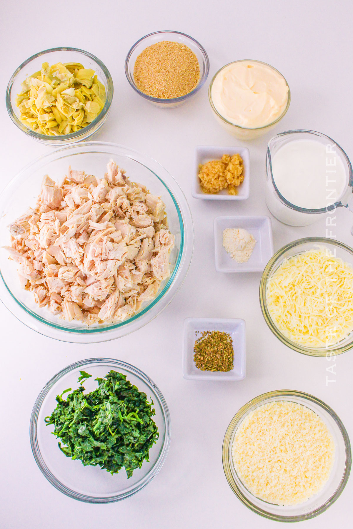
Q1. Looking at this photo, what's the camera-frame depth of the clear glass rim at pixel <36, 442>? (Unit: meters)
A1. Approximately 0.505 m.

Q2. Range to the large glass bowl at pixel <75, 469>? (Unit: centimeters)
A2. I'd say 51.1 cm.

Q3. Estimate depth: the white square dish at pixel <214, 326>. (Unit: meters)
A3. It's about 0.537 m away.

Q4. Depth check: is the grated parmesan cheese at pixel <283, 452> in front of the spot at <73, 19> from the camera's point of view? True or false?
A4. true

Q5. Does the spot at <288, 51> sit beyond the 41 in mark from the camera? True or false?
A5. false

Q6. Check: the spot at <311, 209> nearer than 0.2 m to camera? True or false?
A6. false

